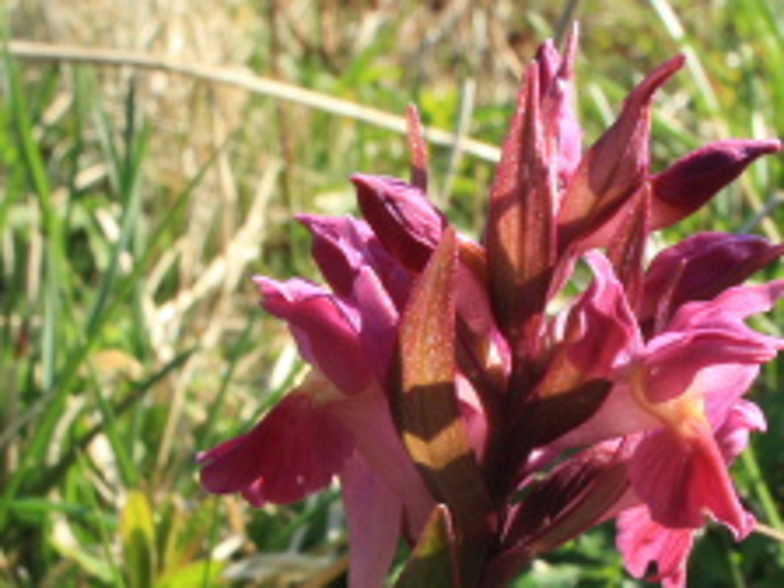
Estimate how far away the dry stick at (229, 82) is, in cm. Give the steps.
Edges: (9, 42), (499, 150)
Actual size ≈ 9.5 cm
Apparent size = √((499 - 9)² + (150 - 42)²) = 502 px
Focal length ≈ 3090 px
Distance = focal length × actual size / apparent size = 3090 × 9.5 / 502 = 58.5 cm
